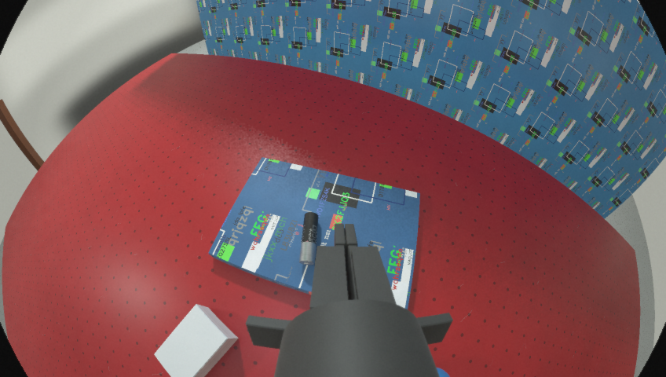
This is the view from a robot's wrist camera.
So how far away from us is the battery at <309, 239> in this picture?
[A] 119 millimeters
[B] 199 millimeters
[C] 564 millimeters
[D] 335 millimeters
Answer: B
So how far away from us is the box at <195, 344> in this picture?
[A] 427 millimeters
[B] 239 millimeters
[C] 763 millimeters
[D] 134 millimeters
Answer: D
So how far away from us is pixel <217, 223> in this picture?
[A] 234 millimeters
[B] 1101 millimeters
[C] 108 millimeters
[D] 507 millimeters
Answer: A
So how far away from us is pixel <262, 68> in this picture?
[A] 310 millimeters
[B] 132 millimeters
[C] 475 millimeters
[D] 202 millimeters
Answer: C
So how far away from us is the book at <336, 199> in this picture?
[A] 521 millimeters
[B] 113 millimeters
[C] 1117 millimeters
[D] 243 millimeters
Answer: D
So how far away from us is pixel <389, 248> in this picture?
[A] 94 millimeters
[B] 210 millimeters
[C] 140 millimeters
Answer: B
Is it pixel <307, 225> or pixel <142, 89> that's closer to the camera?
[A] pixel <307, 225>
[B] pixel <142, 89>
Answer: A
